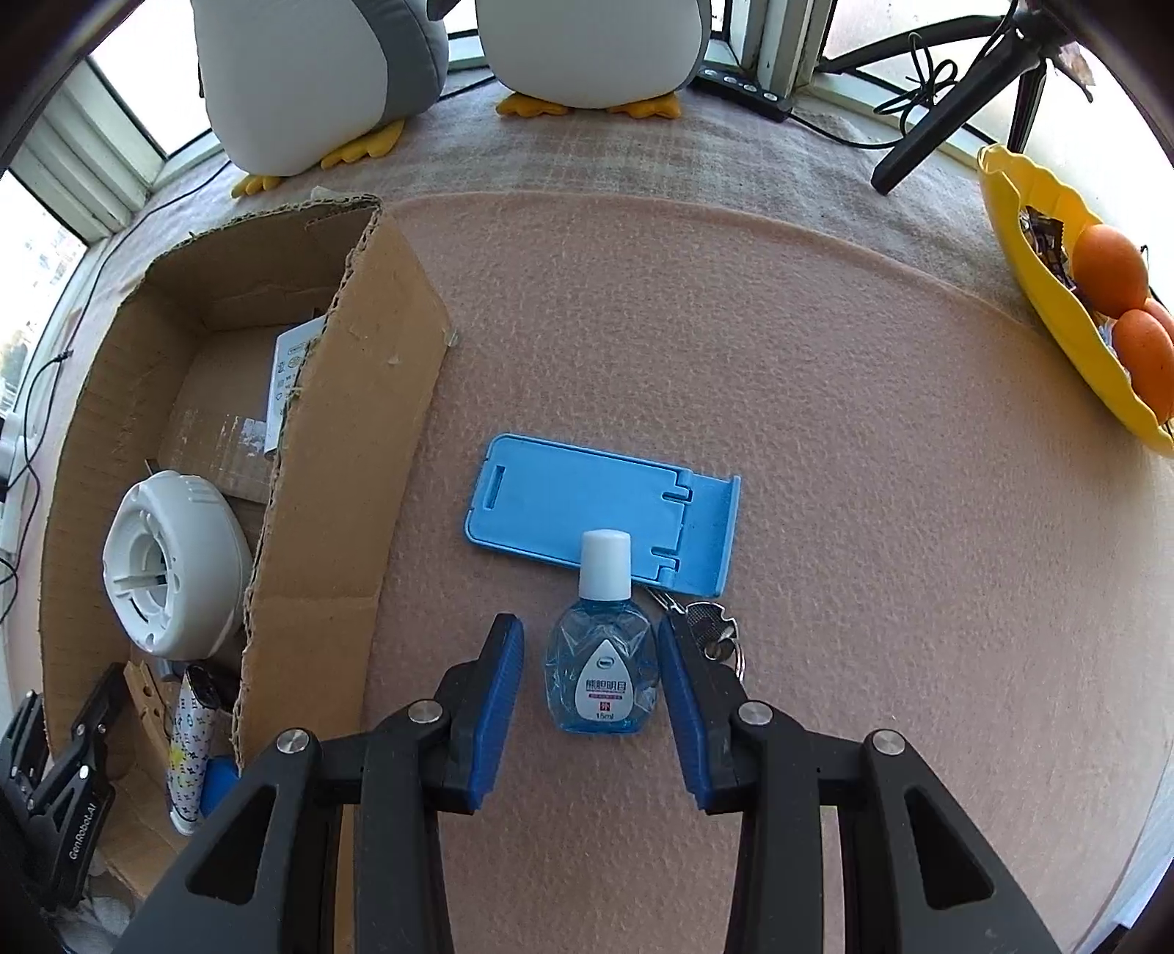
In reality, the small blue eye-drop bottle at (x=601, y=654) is 26 millimeters wide.
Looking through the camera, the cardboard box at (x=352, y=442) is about 100 millimeters away.
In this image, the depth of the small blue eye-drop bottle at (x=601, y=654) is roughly 108 millimeters.
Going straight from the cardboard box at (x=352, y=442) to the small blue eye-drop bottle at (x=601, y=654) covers 81 millimeters.
